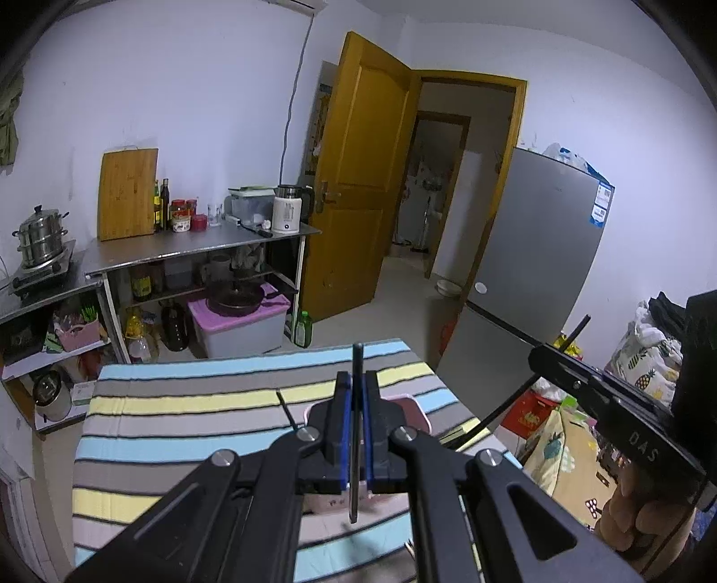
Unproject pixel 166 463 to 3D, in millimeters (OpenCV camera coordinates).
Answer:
(-282, 232, 292)

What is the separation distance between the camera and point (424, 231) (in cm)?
404.5

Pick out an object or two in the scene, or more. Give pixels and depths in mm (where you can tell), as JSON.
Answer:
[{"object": "black chopstick", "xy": [355, 431]}, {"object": "bench", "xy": [179, 431], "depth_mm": 351}]

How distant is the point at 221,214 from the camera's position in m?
1.401

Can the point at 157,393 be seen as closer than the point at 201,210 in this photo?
Yes

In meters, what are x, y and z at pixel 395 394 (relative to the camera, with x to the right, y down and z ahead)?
(0.083, 0.176, 0.538)

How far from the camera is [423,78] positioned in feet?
4.887

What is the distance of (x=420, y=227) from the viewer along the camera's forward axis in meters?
4.049

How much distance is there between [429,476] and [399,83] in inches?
82.38

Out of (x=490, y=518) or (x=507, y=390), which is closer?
(x=490, y=518)

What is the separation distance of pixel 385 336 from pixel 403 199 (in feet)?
7.739

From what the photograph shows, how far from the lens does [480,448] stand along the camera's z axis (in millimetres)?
425

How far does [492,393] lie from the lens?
4.072ft

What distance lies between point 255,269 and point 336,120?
1.004 m

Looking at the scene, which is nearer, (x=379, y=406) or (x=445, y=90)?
(x=379, y=406)

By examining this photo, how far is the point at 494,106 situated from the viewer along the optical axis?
2.041 metres

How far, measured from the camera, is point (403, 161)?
185.5 cm

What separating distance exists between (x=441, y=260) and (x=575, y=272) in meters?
2.302
